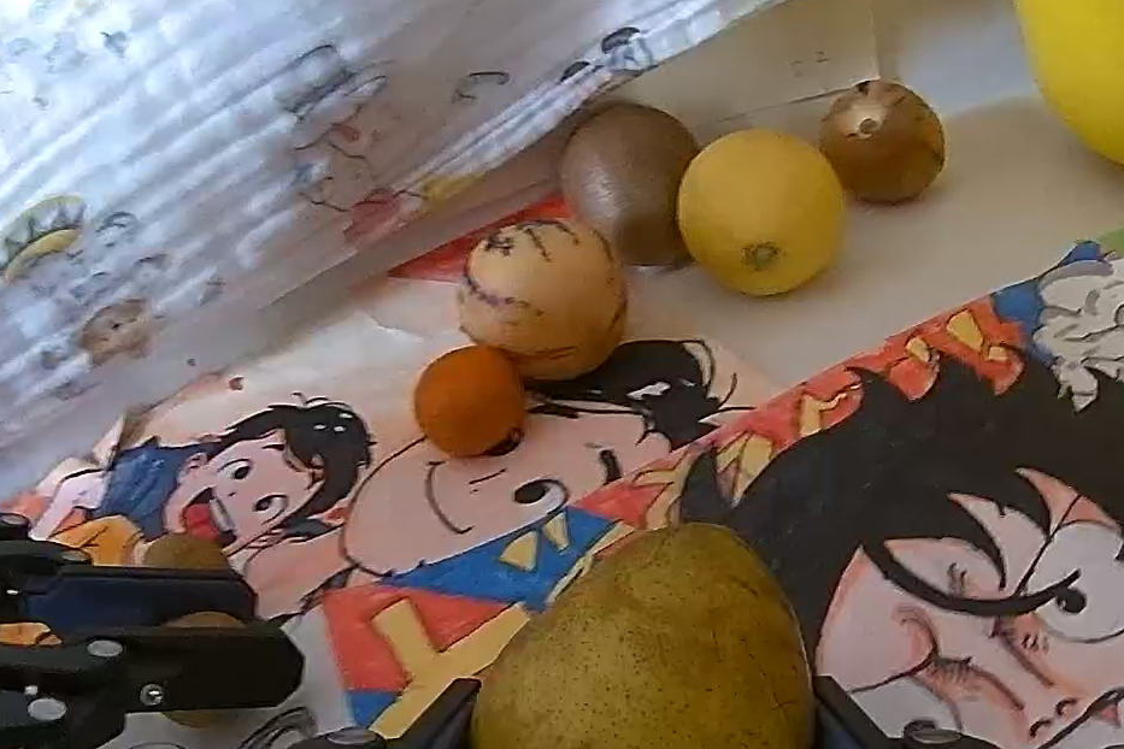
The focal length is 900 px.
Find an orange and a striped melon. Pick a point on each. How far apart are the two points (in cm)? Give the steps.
Orange: at (469, 399), depth ≈ 25.1 cm
Striped melon: at (542, 295), depth ≈ 25.3 cm
Gap in the image plane ≈ 3.6 cm
Depth gap = 25.3 − 25.1 = 0.2 cm
Total distance = √(gap in the image plane² + depth gap²) = √(3.6² + 0.2²) = 3.6 cm
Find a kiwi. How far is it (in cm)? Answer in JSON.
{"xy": [625, 177], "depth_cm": 30.4}
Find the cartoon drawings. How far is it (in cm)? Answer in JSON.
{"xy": [1053, 497], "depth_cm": 19.2}
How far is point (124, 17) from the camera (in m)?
0.207
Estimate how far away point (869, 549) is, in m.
0.195
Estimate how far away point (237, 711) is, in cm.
19.4
